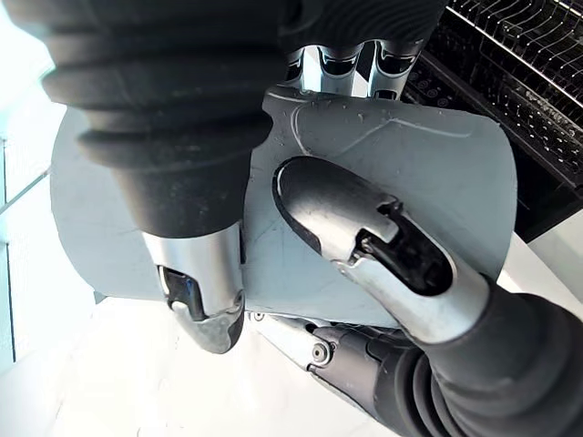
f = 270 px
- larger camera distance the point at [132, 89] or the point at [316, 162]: The point at [316, 162]
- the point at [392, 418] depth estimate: 3.6 inches
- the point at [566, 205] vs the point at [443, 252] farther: The point at [566, 205]
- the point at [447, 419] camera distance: 3.1 inches
